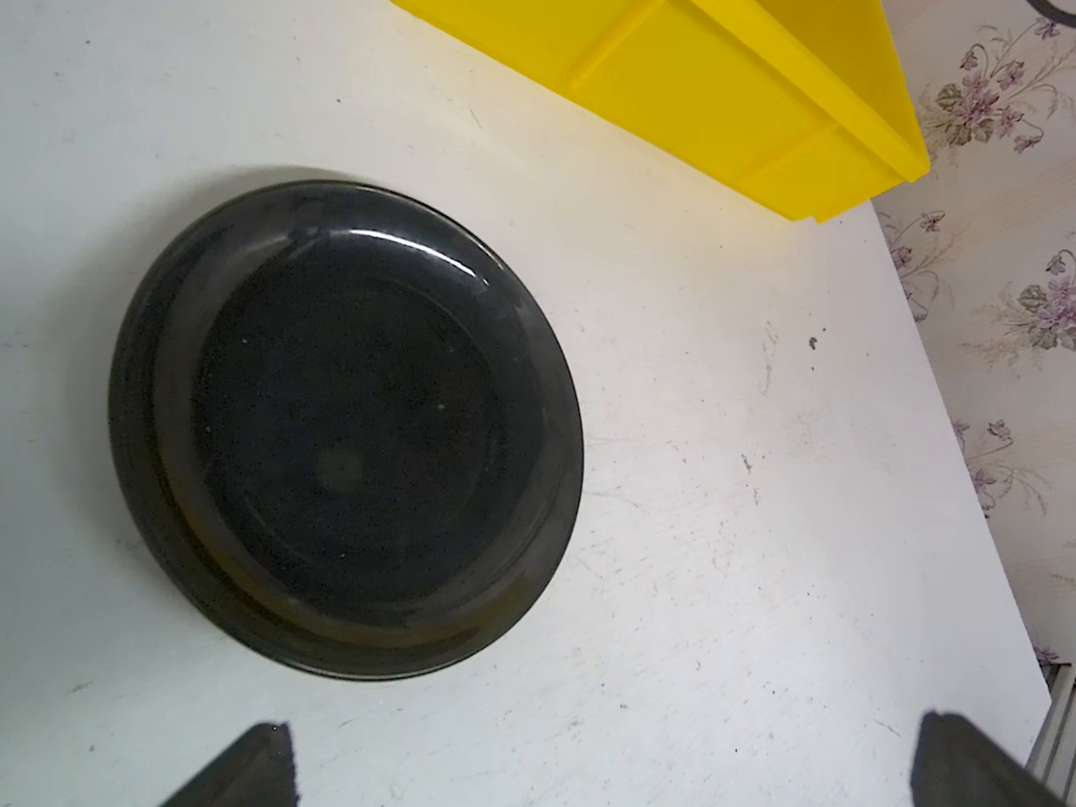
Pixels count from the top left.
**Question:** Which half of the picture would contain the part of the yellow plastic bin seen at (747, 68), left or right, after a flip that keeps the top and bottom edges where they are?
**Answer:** Left.

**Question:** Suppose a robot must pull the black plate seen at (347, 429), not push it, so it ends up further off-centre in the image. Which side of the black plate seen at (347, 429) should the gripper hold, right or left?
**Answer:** Left.

